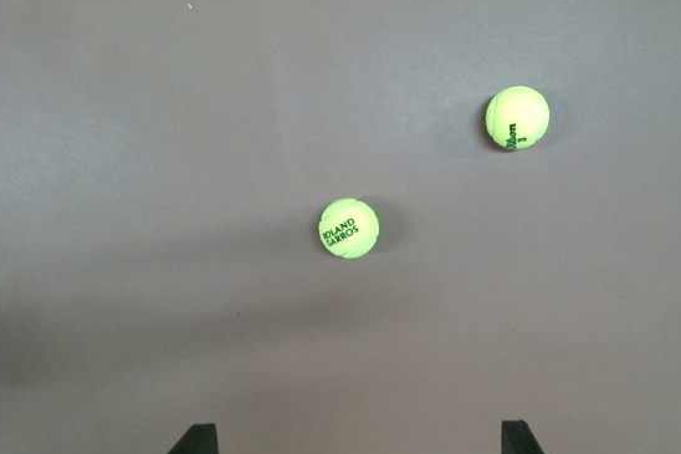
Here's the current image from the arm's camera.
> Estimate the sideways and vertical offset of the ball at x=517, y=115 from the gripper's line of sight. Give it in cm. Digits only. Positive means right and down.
(15, -17)
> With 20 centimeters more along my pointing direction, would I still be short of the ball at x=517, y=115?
yep
